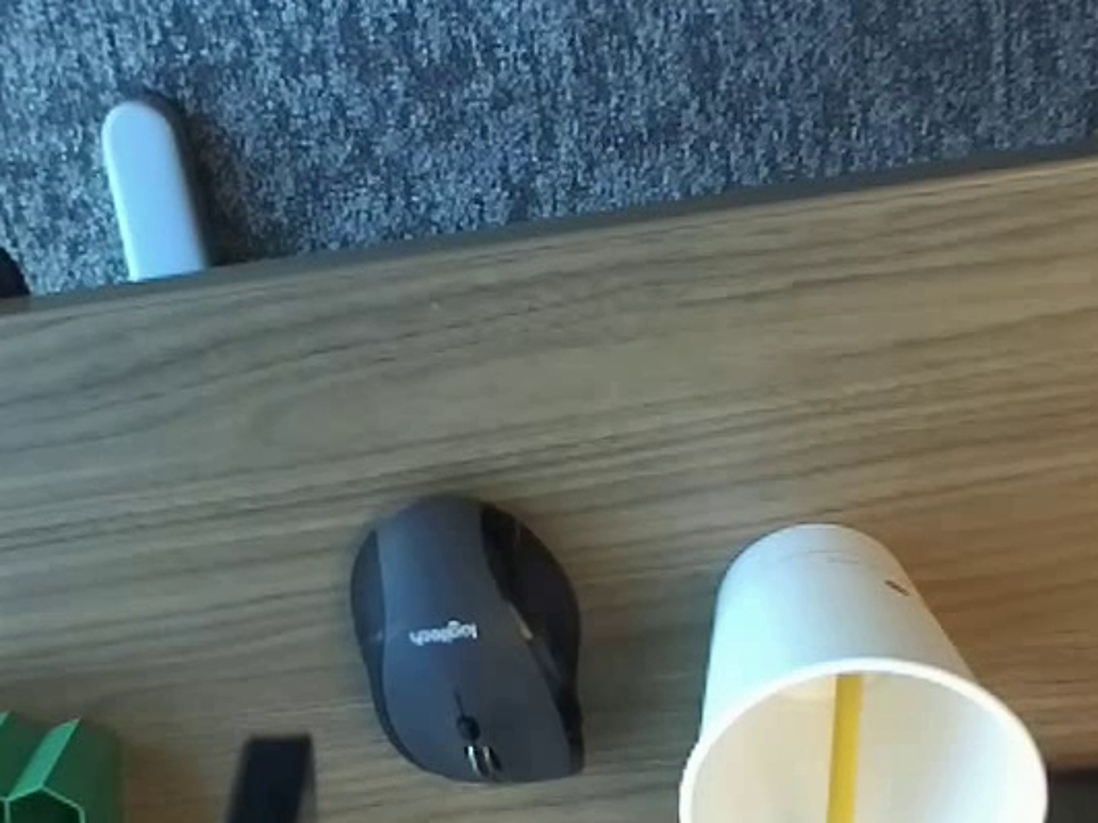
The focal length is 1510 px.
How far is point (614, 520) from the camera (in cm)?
47.5
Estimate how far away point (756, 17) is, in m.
1.107
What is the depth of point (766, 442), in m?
0.457
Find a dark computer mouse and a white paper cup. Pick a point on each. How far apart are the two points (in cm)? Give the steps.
Dark computer mouse: at (467, 615), depth ≈ 45.3 cm
White paper cup: at (824, 615), depth ≈ 40.1 cm
Difference in the image plane ≈ 9.4 cm
Depth difference = 45.3 − 40.1 = 5.2 cm
Distance = √(difference in the image plane² + depth difference²) = √(9.4² + 5.2²) = 10.7 cm
